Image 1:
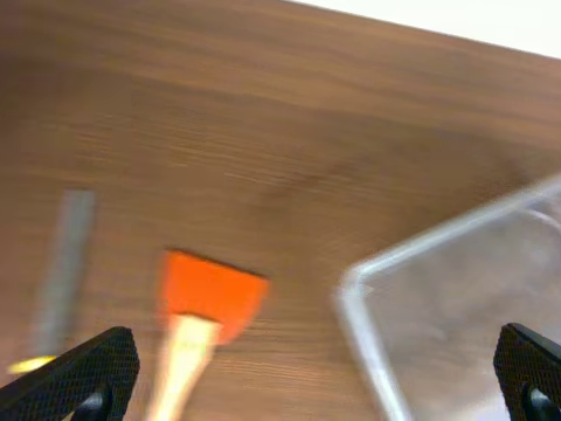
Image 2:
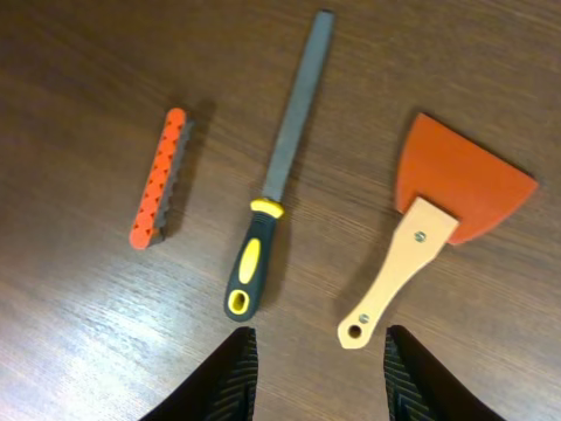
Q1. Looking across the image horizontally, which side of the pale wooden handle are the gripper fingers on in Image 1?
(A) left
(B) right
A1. (B)

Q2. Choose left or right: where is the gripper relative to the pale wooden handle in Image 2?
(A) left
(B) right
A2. (A)

